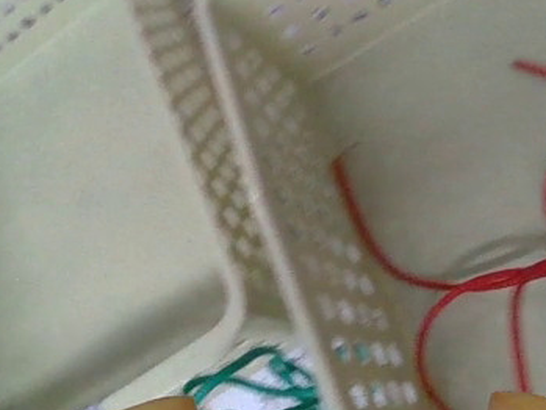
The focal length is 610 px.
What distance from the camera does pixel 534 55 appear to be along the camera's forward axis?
25.8 centimetres

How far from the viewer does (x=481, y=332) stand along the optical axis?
0.238 meters

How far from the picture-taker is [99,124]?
0.372 metres

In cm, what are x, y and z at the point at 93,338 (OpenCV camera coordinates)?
(-9.2, 6.9, 32.8)

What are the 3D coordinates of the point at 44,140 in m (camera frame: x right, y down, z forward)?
(-0.139, -0.040, 0.390)

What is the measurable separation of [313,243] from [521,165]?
3.86 inches

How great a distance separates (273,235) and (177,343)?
126 mm

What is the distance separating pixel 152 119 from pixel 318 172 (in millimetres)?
127

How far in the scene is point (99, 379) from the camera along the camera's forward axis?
1.047 ft

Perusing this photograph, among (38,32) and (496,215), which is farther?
(38,32)

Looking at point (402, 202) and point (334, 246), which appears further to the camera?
point (402, 202)

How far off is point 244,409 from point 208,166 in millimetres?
116

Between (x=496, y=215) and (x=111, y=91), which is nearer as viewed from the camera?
(x=496, y=215)

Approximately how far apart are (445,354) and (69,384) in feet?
0.642

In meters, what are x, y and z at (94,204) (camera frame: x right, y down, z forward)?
(-0.099, -0.001, 0.355)

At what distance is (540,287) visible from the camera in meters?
0.231

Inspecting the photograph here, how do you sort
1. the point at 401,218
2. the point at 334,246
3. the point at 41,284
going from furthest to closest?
the point at 41,284 → the point at 401,218 → the point at 334,246

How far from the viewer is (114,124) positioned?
366 mm

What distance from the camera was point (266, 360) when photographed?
278 millimetres

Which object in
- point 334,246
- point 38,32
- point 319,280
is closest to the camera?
point 319,280

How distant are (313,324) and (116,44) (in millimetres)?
263

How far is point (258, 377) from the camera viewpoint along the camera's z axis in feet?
0.923

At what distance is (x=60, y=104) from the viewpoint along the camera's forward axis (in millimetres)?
394
